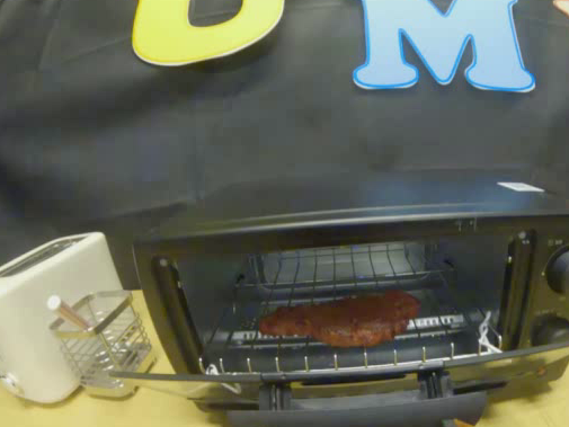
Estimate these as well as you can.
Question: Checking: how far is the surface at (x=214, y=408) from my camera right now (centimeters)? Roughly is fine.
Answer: 30

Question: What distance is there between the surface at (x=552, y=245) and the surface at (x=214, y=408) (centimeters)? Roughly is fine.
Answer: 34

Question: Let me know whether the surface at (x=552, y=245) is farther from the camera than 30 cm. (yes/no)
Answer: No.

